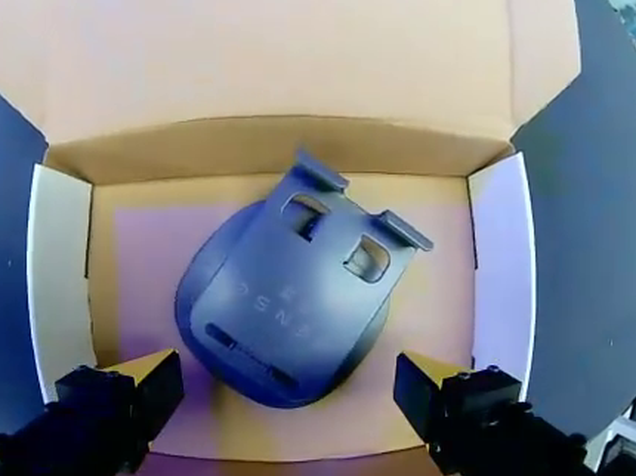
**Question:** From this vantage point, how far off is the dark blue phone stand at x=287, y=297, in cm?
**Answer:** 10.5 cm.

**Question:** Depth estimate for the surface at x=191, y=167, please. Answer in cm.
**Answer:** 11.5 cm.

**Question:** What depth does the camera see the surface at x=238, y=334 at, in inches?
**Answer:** 4.0 in.

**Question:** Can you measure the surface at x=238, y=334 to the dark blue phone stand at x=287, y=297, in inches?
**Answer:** 0.9 in.

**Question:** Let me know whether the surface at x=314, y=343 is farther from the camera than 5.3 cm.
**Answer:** Yes.

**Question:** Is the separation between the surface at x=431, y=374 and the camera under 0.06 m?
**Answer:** No.

